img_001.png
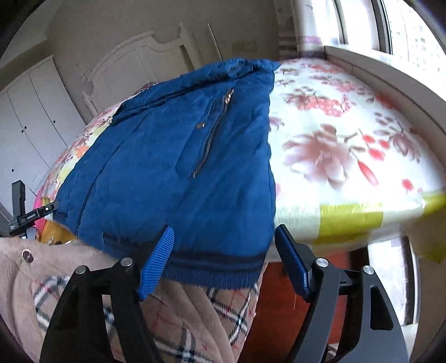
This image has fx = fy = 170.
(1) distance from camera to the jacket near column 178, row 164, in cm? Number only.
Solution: 19.7
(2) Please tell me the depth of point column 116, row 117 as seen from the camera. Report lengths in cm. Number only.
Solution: 44.9
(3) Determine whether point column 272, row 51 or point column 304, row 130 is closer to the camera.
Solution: point column 304, row 130
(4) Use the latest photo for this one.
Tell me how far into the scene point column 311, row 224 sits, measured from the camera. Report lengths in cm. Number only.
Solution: 12.0
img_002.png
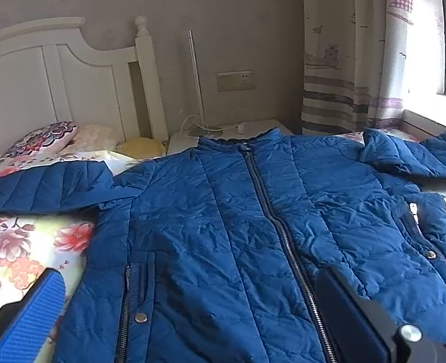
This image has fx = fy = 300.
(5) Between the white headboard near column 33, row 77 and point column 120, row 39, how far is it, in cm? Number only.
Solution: 47.0
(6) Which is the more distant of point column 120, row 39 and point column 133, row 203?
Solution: point column 120, row 39
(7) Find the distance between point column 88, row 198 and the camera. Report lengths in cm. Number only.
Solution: 46.2
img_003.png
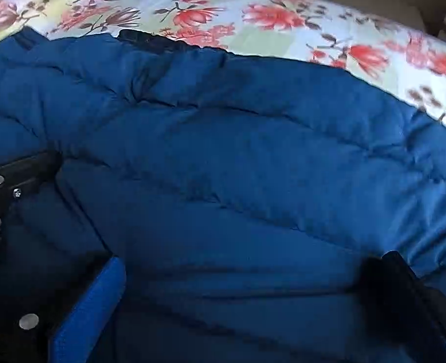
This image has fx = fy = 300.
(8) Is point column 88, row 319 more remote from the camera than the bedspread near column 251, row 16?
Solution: Nope.
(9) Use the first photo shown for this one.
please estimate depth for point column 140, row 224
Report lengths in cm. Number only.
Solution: 15.0
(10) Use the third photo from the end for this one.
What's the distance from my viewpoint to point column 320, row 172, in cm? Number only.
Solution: 14.2
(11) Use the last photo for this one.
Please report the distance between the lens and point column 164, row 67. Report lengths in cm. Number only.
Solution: 16.9
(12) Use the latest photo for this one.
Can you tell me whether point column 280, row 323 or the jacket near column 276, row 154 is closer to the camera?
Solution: point column 280, row 323
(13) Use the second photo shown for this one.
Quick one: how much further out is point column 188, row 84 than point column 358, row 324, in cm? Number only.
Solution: 127.9
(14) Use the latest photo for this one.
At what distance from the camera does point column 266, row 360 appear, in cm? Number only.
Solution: 9.1
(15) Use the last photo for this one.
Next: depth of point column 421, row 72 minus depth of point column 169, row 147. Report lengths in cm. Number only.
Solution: 14.0
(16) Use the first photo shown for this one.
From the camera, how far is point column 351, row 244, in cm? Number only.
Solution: 11.9
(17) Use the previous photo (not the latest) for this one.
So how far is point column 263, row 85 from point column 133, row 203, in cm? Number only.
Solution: 111.0
